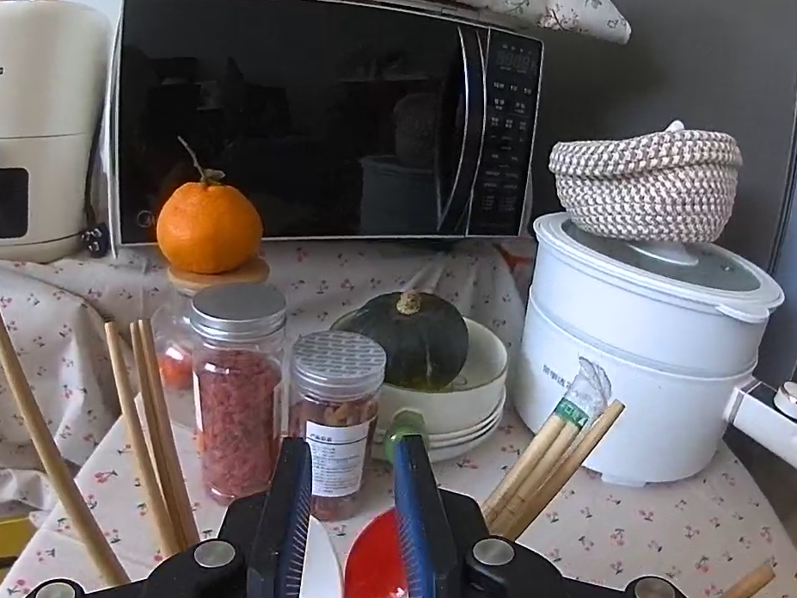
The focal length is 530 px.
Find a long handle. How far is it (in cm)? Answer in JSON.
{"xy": [29, 409], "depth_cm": 11.6}
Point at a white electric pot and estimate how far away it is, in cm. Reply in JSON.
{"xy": [674, 320], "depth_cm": 31.7}
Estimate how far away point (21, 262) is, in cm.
47.6
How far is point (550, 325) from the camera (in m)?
0.40
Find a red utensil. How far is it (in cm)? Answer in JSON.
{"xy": [373, 576], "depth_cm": 14.2}
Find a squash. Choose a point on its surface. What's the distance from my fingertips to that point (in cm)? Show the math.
Where the fingertips would meet: at (360, 463), depth: about 12.9 cm
Squash: at (420, 331), depth: about 40.0 cm
Forward = object depth - fingertip depth = 40.0 - 12.9 = 27.1 cm
Right of the fingertips: about 4.8 cm
Down from the fingertips: about -2.6 cm
Total distance = sqrt(forward^2 + right^2 + down^2) = sqrt(27.1^2 + 4.8^2 + (-2.6)^2) = 27.6 cm
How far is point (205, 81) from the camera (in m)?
0.43
